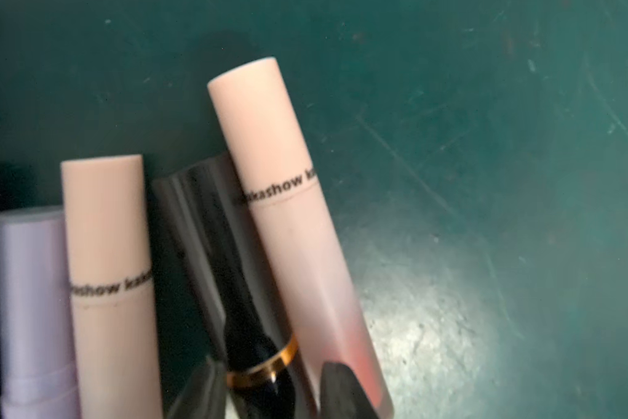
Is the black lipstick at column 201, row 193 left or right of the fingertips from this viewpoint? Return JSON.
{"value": "left"}
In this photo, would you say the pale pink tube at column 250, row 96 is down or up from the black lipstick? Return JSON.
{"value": "up"}
